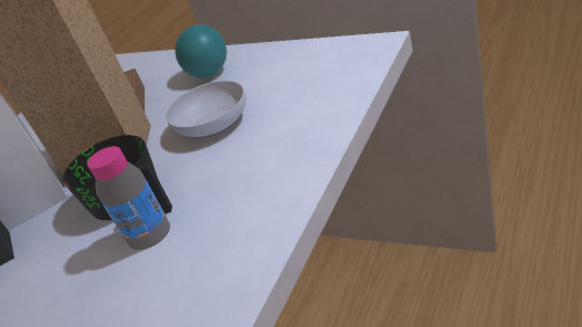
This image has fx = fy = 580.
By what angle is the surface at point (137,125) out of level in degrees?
90
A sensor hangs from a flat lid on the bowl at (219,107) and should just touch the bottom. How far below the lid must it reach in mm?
26
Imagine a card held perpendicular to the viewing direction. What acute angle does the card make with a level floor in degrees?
56
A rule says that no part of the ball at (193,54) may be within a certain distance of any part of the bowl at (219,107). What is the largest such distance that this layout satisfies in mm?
55
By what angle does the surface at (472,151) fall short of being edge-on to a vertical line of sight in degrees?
0
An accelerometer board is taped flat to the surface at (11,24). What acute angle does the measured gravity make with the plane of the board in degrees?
0
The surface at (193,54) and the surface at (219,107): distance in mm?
89
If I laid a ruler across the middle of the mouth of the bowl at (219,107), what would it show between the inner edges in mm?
90
